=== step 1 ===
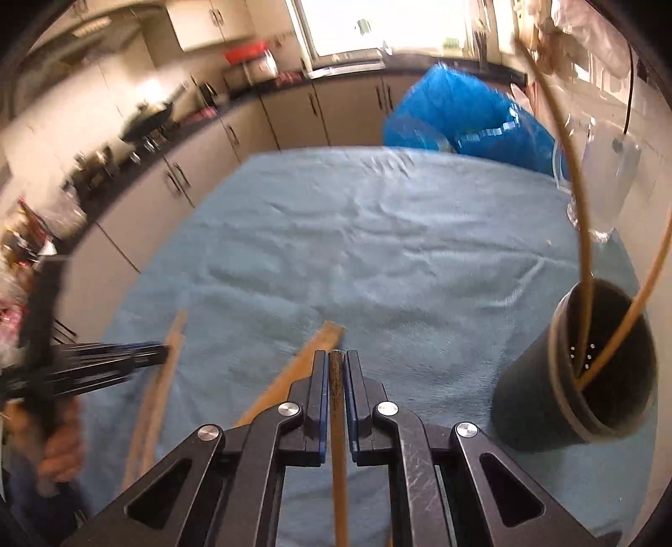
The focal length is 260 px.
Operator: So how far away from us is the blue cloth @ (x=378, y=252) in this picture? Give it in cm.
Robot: 25.3
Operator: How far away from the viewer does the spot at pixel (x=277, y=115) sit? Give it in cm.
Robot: 126.1
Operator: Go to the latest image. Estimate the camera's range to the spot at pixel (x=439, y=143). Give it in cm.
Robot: 52.0
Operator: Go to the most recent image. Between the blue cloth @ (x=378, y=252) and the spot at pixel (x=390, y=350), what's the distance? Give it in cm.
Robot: 10.5
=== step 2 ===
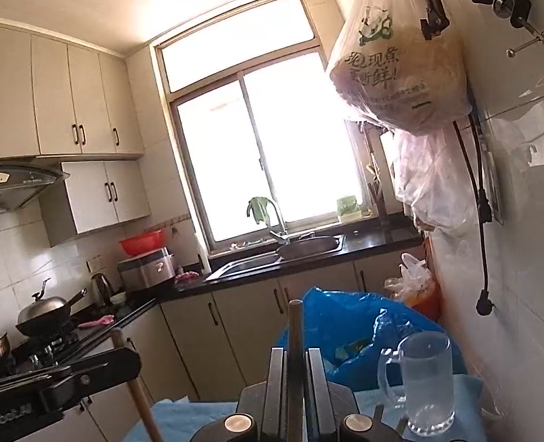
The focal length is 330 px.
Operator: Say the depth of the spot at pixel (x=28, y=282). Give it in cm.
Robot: 145.9
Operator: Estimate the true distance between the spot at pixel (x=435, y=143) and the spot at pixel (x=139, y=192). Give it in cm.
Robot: 207.4
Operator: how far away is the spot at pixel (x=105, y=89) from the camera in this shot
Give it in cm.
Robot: 194.8
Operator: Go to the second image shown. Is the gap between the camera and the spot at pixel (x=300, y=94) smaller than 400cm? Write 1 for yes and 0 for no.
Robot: 1
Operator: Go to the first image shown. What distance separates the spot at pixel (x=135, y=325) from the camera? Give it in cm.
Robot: 26.6
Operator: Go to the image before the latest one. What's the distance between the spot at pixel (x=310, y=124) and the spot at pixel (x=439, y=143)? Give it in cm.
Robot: 102.7
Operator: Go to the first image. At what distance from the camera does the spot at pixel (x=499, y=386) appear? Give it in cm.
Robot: 14.0
